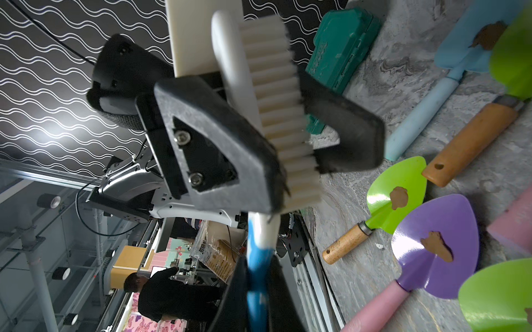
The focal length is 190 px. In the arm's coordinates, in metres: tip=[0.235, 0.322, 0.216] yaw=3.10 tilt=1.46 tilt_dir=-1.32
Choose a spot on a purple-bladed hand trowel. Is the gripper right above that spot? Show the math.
Purple-bladed hand trowel: pixel (438, 227)
Where the gripper would land: (512, 308)
Gap right in the image ≈ -0.007 m
Gap up in the image ≈ 0.064 m
Image right, in the arm's axes = (cos(yaw), sin(yaw)) = (cos(3.10), sin(3.10)) = (-0.999, 0.042)
Image up, in the arm's axes = (-sin(yaw), cos(yaw)) = (-0.042, -0.999)
Move = gap right × image right + gap up × image up = -0.007 × (-0.999, 0.042) + 0.064 × (-0.042, -0.999) = (0.004, -0.064) m
Goal = tip + move = (0.235, 0.322) + (0.004, -0.064) = (0.239, 0.258) m
Length of the move = √(0.004² + (-0.064)²) = 0.064 m
Lined up (within 0.02 m)? 0.064 ≥ 0.02, so no
